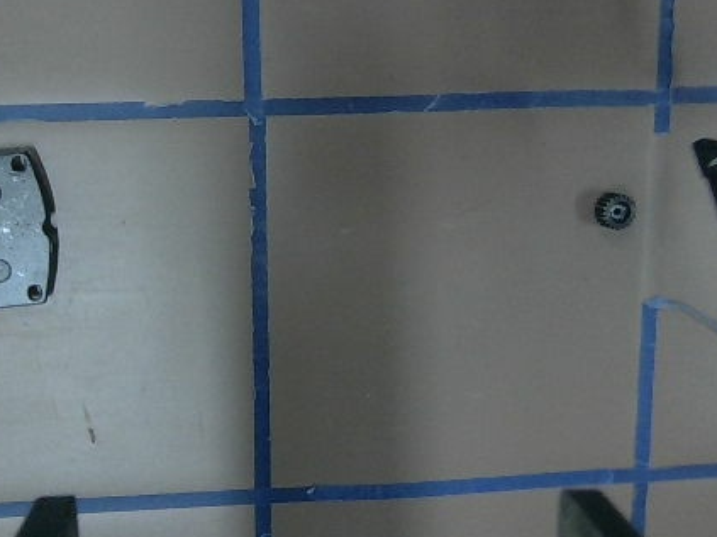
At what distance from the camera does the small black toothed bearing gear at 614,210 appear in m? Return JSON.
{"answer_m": 0.468}
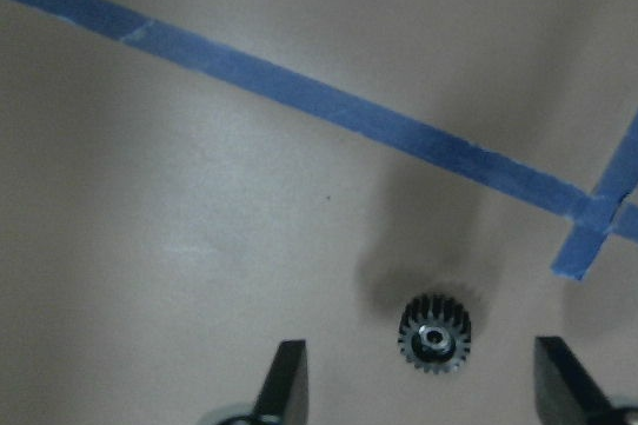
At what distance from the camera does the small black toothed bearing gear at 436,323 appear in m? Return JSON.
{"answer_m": 0.160}
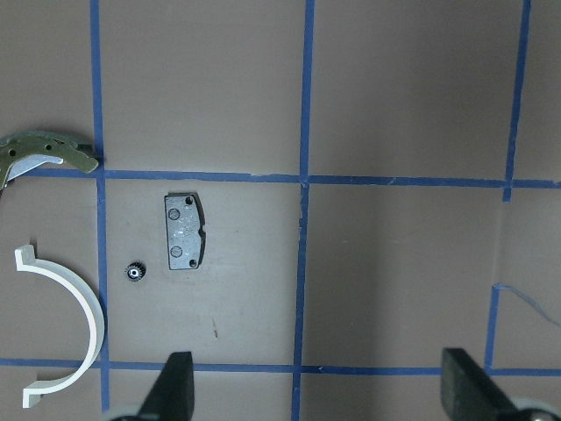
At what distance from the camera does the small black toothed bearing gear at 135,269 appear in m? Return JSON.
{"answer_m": 0.483}
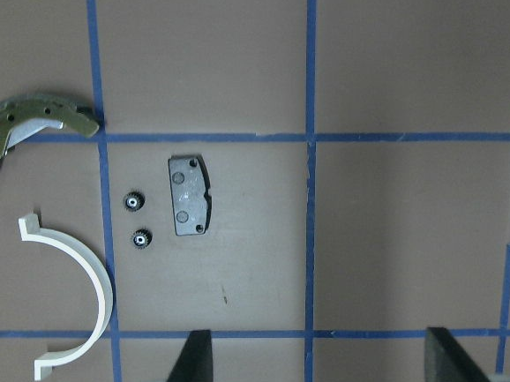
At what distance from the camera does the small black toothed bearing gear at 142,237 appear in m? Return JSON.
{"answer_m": 0.474}
